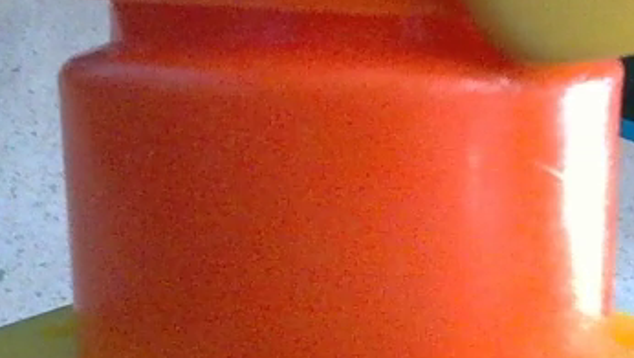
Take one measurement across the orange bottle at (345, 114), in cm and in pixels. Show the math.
True size ~ 4.4 cm
Opposite edges: (63, 114), (616, 114)
Apparent size = 616 - 63 = 553 px
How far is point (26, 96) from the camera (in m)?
0.464
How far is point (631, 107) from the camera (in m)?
0.706
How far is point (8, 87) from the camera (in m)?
0.466
